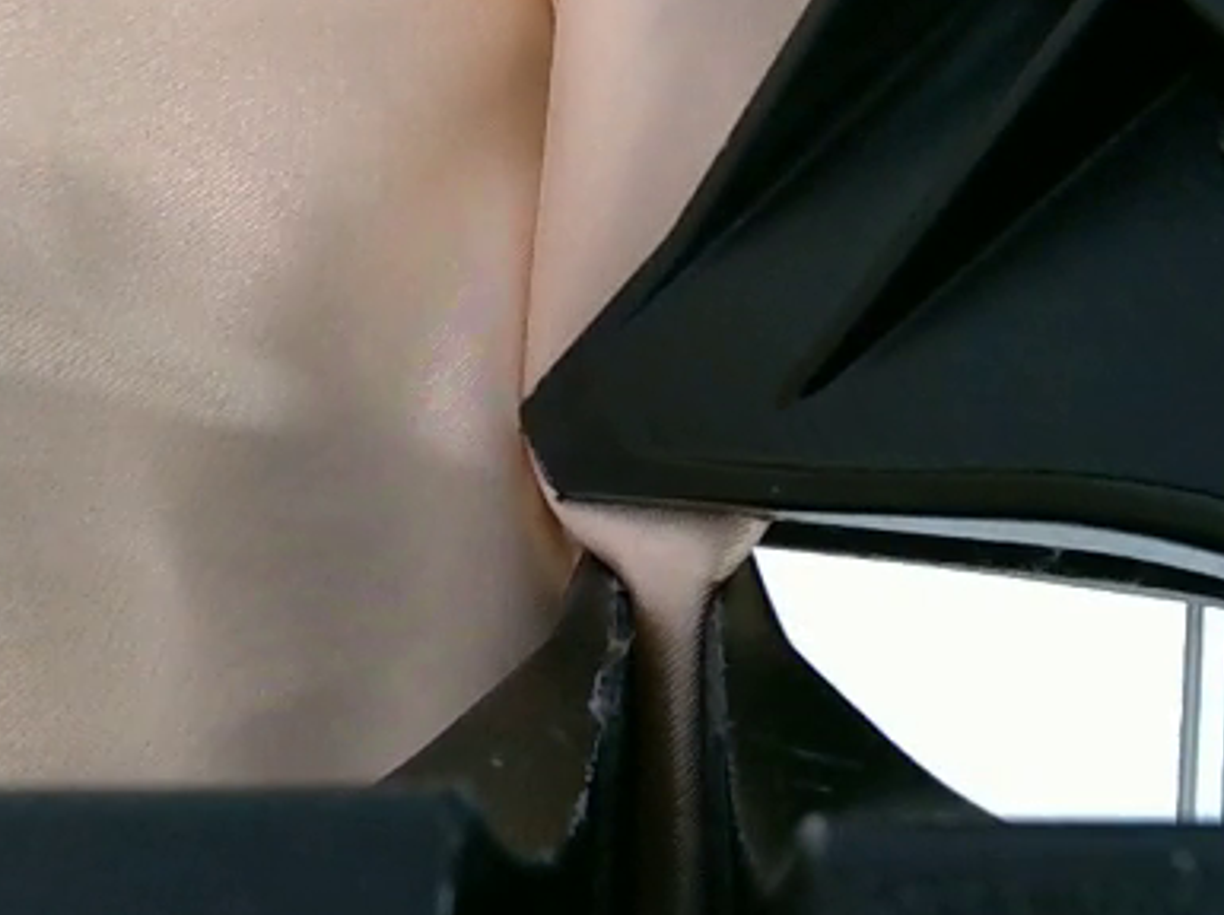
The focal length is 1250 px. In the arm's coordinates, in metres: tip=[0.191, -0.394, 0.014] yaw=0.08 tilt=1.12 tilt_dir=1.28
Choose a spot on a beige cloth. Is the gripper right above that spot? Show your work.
Beige cloth: pixel (185, 58)
Spot straight below the gripper: (664, 570)
Offset right in the picture ~ -0.056 m
Offset up in the picture ~ 0.053 m
Picture right, in the arm's axes = (cos(yaw), sin(yaw)) = (cos(0.08), sin(0.08)) = (0.997, 0.080)
Picture up, in the arm's axes = (-sin(yaw), cos(yaw)) = (-0.080, 0.997)
Move = offset right * picture right + offset up * picture up = -0.056 * (0.997, 0.080) + 0.053 * (-0.080, 0.997) = (-0.060, 0.048) m
New position = tip + move = (0.191, -0.394) + (-0.060, 0.048) = (0.131, -0.346) m
Length of the move = sqrt((-0.060)**2 + 0.048**2) = 0.077 m
Lined up (within 0.02 m)? 0.077 >= 0.02, so no
